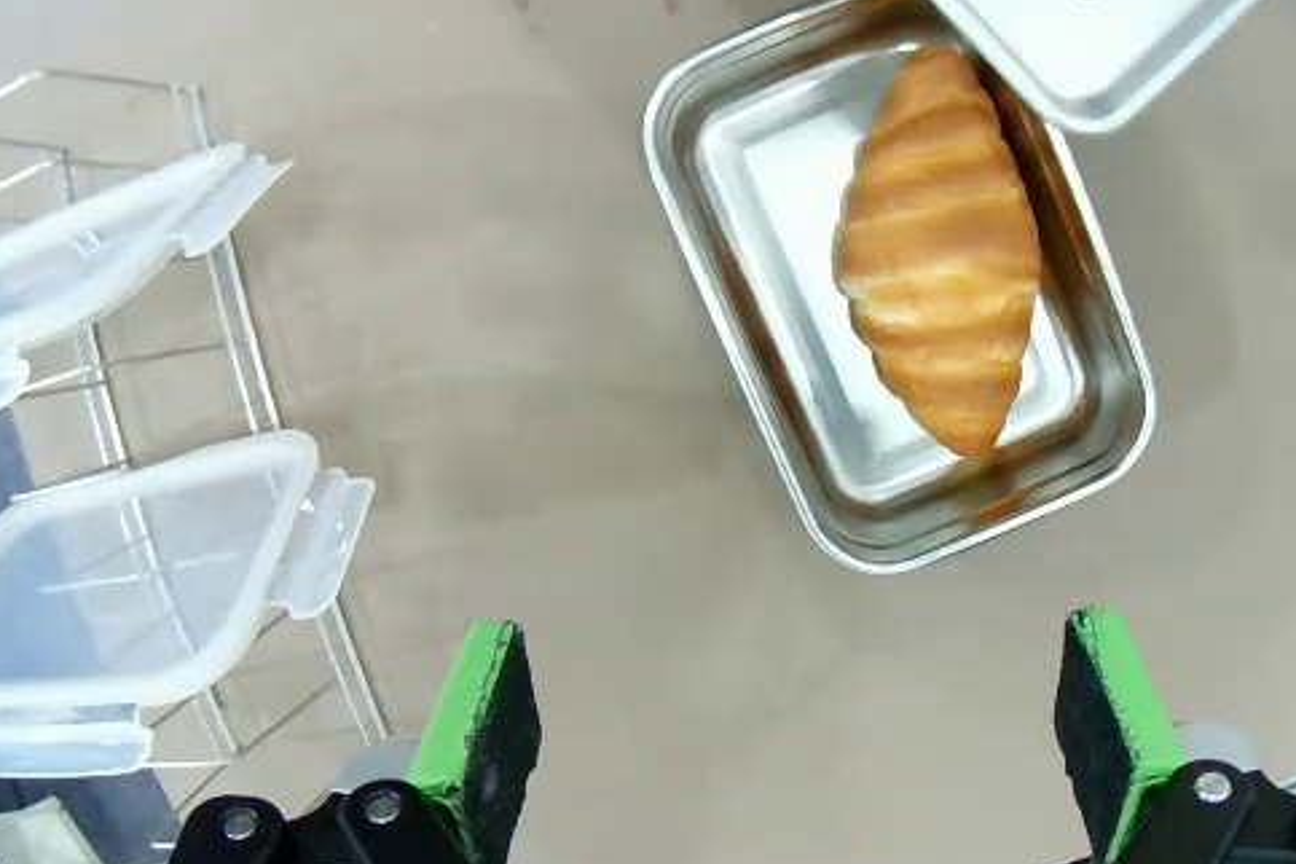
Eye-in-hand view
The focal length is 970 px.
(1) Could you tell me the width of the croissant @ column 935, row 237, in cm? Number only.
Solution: 6.9
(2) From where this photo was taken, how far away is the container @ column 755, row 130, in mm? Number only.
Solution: 356
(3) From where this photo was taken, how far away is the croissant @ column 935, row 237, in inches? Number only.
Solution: 12.5
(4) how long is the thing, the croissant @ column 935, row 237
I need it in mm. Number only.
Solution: 121
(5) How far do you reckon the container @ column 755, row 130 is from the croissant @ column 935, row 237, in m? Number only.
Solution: 0.084
